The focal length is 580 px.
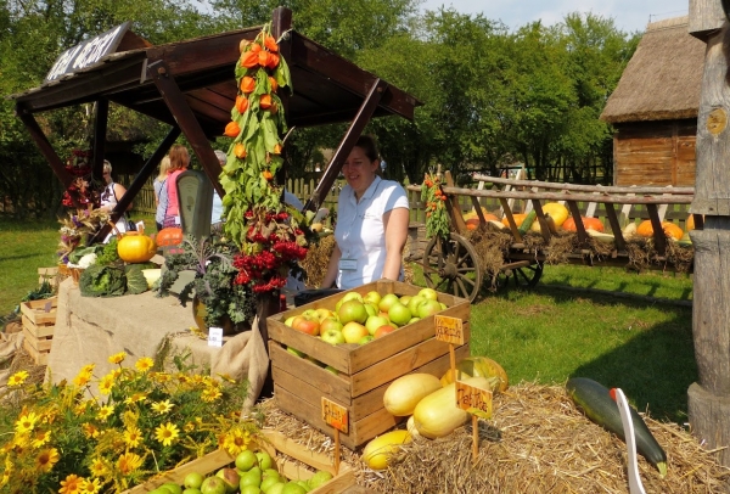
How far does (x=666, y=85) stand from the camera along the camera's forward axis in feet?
54.9

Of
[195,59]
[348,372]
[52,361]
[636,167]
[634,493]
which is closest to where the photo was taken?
[634,493]

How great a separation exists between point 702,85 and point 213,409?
96.8 inches

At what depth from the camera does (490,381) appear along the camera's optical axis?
7.81 feet

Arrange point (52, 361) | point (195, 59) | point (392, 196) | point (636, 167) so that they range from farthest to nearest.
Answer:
point (636, 167) → point (52, 361) → point (392, 196) → point (195, 59)

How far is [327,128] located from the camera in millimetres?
19938

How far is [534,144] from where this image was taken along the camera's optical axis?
2603cm

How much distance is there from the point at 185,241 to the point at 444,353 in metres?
1.71

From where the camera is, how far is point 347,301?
269 cm

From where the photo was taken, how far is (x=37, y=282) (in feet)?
30.7

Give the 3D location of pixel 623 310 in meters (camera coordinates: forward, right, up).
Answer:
(7.10, 3.15, -0.78)

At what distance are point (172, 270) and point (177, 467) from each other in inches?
53.3

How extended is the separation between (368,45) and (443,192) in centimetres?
2034

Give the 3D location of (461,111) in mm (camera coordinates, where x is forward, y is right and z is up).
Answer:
(22766, 3779, 5300)

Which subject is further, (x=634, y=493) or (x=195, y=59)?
(x=195, y=59)

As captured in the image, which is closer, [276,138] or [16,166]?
[276,138]

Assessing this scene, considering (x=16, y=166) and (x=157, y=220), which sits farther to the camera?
(x=16, y=166)

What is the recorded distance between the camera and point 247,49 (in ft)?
8.40

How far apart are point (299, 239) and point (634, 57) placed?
1929 centimetres

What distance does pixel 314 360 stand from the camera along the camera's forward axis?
2.47 m

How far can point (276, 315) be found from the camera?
2.70m

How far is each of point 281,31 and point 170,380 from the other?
1675 millimetres

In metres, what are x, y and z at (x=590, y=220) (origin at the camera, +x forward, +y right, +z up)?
(7.01, 2.72, 0.31)
